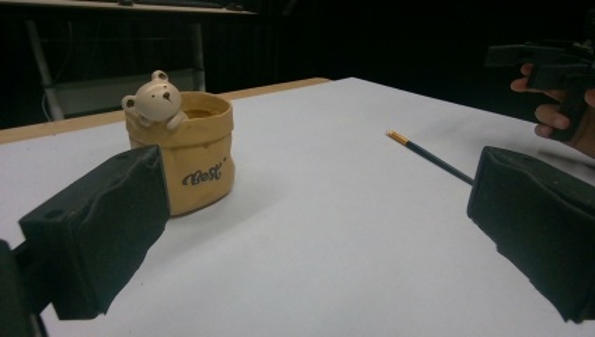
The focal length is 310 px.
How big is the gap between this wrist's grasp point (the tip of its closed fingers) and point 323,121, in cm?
36.1

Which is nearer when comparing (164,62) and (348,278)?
(348,278)

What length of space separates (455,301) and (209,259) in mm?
158

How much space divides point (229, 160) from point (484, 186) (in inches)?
7.93

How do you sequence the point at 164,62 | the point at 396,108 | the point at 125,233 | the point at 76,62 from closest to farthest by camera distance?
the point at 125,233 → the point at 396,108 → the point at 76,62 → the point at 164,62

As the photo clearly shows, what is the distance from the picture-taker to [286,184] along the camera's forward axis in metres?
0.29

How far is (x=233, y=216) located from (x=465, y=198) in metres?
0.22

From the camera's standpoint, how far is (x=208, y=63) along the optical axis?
2.34 meters

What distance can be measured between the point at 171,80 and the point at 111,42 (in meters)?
0.35

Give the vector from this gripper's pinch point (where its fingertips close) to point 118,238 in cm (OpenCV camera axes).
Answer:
(-4.1, 1.9, -4.6)

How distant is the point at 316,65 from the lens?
4.999 feet

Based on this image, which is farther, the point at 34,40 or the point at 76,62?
the point at 76,62

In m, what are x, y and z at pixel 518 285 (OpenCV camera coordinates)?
(0.148, 0.078, 0.202)

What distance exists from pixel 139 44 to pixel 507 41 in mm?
1695

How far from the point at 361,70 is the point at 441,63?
367mm

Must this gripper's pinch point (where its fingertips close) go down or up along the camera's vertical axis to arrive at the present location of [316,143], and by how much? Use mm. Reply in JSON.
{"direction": "up", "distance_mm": 26}

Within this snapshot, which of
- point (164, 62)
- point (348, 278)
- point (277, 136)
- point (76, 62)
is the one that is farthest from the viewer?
point (164, 62)

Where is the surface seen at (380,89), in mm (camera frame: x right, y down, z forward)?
(187, -178, 681)

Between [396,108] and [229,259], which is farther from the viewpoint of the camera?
[396,108]

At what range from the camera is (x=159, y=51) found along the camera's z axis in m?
1.74

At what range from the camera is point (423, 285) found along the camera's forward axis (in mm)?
196

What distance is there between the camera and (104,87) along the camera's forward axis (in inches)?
61.16

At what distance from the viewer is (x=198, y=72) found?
182.8 cm

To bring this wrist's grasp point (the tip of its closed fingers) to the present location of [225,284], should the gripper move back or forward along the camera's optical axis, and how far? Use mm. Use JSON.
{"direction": "forward", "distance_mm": 77}

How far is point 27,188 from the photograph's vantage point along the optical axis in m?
0.25

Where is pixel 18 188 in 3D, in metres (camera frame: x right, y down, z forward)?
(-0.229, 0.017, 0.249)

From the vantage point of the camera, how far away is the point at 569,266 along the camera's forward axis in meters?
0.06
